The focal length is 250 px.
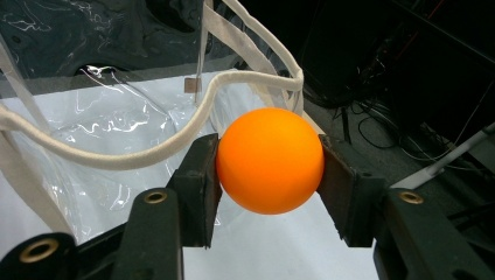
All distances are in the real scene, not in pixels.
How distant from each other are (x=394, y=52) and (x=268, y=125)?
190.7cm

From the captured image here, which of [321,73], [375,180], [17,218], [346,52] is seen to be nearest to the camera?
[375,180]

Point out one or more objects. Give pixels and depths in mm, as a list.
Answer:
- round orange ball (268, 169): 79 mm

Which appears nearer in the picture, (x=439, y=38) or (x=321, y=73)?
(x=439, y=38)

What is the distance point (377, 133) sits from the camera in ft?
5.20

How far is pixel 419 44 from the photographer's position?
1.49 metres

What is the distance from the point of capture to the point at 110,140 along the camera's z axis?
0.35 m

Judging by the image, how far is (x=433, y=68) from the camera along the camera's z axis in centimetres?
134.4

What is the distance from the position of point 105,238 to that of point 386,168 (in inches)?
61.74

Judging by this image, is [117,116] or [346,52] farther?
[346,52]

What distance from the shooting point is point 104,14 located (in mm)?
302

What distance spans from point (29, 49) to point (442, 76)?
1594 mm

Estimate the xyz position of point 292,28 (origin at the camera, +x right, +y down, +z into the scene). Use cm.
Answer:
(24.4, -59.8, 136.0)

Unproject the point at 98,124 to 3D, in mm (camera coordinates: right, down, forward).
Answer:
(-210, -22, 357)

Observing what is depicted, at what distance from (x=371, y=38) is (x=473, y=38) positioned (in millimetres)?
512

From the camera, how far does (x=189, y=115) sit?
1.386ft

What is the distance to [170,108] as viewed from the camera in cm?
41.7

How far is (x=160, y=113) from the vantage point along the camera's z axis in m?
0.39
